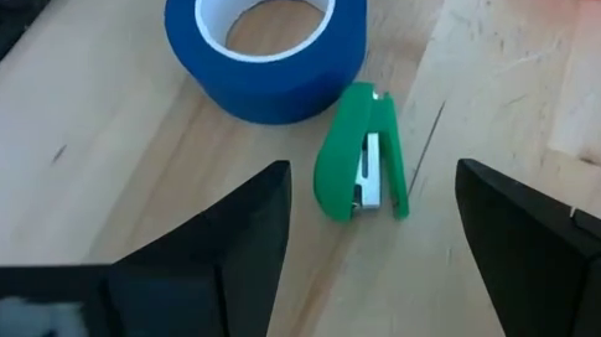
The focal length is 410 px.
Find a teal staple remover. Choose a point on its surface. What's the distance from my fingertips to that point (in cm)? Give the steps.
Where the fingertips would meet: pixel (384, 182), depth ~ 10.9 cm
Teal staple remover: pixel (362, 140), depth ~ 11.7 cm
Forward = object depth - fingertip depth = 11.7 - 10.9 = 0.8 cm
Right of the fingertips ~ -0.6 cm
Down from the fingertips ~ -1.1 cm
Straight-line distance = sqrt(forward**2 + right**2 + down**2) = sqrt(0.8**2 + (-0.6)**2 + (-1.1)**2) = 1.5 cm
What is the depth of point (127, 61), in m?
0.138
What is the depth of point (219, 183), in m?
0.122
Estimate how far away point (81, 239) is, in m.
0.117
